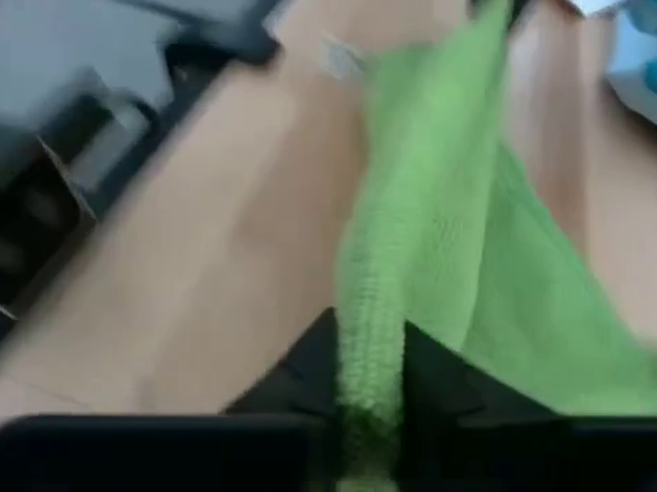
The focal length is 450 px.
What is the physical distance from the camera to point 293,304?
156mm

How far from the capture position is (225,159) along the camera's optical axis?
193mm

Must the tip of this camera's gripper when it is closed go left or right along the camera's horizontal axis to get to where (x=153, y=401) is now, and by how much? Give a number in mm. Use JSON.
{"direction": "left", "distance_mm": 59}

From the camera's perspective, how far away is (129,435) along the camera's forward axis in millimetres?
34

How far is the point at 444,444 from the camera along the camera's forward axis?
0.208ft

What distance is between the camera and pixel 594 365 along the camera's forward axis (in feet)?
0.496

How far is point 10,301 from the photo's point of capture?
0.126 metres

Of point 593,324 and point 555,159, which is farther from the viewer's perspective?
point 555,159

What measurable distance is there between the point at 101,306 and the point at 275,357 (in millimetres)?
62

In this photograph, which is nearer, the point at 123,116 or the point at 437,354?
the point at 437,354

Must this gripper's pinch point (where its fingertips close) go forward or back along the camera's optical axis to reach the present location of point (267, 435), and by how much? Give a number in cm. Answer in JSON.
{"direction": "back", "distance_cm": 7.5}

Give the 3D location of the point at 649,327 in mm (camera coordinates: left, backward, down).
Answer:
(-120, -168, 30)

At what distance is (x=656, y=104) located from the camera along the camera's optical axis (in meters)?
0.221

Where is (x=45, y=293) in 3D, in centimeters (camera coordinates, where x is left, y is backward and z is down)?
(9.3, -14.1, 1.6)

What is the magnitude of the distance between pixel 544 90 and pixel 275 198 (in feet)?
0.561

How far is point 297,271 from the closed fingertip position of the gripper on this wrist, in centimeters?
5.8

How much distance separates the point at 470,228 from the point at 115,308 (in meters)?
0.125

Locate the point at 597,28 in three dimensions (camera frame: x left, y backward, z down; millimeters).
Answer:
(-179, -300, -146)

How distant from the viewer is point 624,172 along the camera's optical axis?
0.715 ft

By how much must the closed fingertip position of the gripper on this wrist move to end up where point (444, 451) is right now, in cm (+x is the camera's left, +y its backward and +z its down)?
(-1.0, 4.6, 1.0)

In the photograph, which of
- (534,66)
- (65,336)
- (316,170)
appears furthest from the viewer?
(534,66)

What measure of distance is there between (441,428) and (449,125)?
0.370ft

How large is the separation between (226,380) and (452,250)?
8.5cm

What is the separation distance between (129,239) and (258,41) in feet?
0.441

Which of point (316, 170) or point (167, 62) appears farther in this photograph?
point (167, 62)

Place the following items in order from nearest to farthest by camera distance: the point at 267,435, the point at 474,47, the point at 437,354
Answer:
the point at 267,435
the point at 437,354
the point at 474,47

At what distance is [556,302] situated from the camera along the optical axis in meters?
0.161
